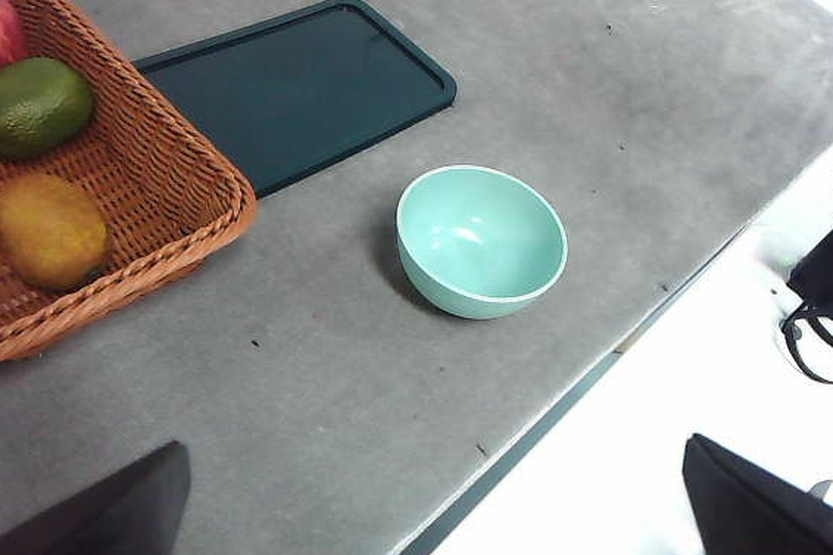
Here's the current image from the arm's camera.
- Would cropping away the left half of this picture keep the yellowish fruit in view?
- No.
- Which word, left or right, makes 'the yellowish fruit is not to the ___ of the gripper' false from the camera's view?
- Left.
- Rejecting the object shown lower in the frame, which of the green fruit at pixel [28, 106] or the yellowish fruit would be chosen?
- The green fruit.
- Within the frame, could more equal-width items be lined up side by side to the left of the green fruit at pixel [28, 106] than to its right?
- No.
